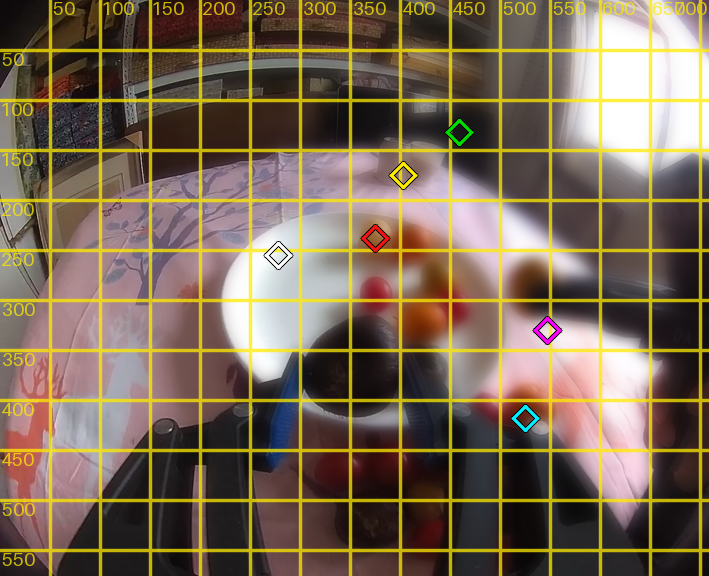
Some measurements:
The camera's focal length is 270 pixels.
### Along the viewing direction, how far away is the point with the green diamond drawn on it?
47.9 inches

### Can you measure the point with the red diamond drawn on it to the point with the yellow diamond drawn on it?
11.2 inches

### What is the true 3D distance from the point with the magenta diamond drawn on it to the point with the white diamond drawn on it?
12.4 inches

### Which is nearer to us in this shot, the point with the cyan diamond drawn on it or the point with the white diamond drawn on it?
the point with the cyan diamond drawn on it

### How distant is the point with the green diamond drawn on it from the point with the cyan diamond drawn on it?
59.3 inches

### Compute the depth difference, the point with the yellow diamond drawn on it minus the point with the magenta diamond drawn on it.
9.7 inches

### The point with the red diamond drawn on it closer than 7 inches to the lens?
no

